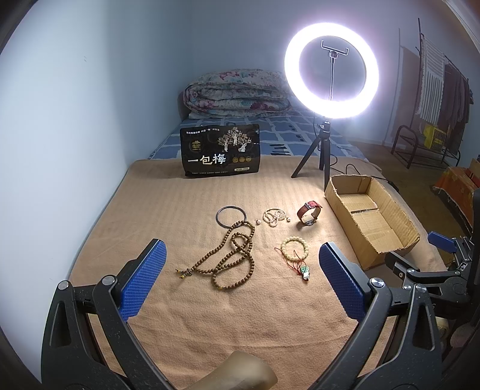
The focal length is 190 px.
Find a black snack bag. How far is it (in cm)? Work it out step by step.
Location: (220, 153)
Opposite edges: (180, 152), (260, 148)
Size in the image = √((260 - 180)² + (152 - 148)²) = 80 px
True size ≈ 23.7 cm
Distance from the camera = focal length · true size / size in the image = 190 · 23.7 / 80 = 56.3 cm
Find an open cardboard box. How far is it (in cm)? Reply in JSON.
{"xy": [372, 222], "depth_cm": 38.9}
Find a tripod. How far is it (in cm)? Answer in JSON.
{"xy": [325, 145], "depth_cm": 47.4}
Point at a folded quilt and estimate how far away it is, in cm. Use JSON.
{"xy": [237, 93], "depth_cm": 107.0}
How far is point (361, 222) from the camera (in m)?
0.391
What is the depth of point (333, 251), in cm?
9.1
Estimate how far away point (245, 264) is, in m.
0.328
